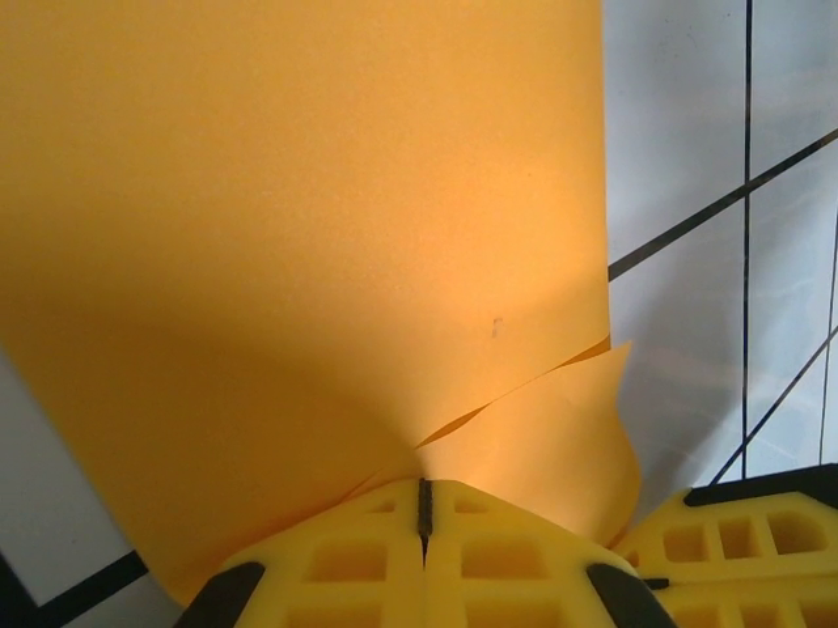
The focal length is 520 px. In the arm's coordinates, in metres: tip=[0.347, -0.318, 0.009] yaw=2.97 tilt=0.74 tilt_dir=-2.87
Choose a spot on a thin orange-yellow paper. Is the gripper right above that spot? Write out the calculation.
Thin orange-yellow paper: pixel (304, 228)
Spot straight below the gripper: (418, 501)
Offset right in the image ~ -0.022 m
Offset up in the image ~ 0.049 m
Image right, in the arm's axes = (cos(yaw), sin(yaw)) = (cos(2.97), sin(2.97)) = (-0.985, 0.171)
Image up, in the arm's axes = (-sin(yaw), cos(yaw)) = (-0.171, -0.985)
Move = offset right * image right + offset up * image up = -0.022 * (-0.985, 0.171) + 0.049 * (-0.171, -0.985) = (0.013, -0.052) m
New position = tip + move = (0.347, -0.318) + (0.013, -0.052) = (0.360, -0.370) m
Length of the move = sqrt(0.013**2 + (-0.052)**2) = 0.054 m
Lined up (within 0.02 m)? 0.054 >= 0.02, so no
